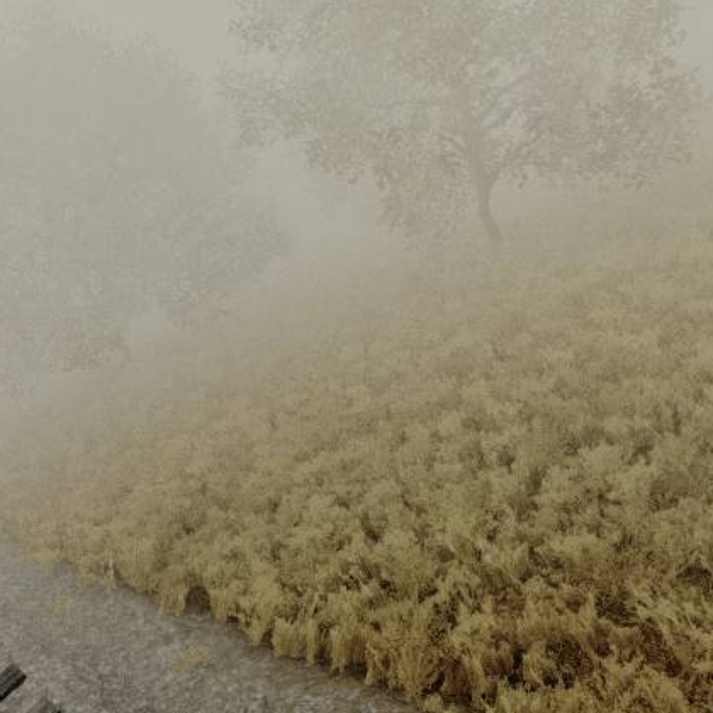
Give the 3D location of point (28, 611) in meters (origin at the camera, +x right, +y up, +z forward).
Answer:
(-5.15, -4.01, 7.85)

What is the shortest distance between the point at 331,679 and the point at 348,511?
2.71 m

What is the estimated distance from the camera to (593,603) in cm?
483

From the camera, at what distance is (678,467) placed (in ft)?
19.9

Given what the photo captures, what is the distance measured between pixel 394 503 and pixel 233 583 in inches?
94.2

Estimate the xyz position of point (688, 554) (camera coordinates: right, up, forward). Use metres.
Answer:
(2.79, -1.70, 4.96)

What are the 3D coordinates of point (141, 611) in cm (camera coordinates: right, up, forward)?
(-285, -339, 680)

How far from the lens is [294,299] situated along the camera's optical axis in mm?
27261

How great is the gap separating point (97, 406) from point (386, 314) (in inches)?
494

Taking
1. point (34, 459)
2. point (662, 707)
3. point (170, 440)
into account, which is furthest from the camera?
point (34, 459)

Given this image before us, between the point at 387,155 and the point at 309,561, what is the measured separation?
507 inches

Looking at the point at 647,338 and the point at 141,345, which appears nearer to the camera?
the point at 647,338

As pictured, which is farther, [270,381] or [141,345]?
[141,345]

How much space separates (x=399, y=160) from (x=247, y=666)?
14.6 m

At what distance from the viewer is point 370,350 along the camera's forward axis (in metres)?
13.4

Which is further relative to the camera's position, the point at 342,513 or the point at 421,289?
the point at 421,289

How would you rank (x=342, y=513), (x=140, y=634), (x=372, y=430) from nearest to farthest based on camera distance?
(x=140, y=634) → (x=342, y=513) → (x=372, y=430)

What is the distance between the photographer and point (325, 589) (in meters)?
6.47

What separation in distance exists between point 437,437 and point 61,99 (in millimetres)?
27097

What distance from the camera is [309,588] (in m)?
6.13

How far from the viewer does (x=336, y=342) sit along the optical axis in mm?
16197

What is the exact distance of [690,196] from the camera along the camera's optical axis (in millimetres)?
16179

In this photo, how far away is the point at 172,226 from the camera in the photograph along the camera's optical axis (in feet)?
90.0
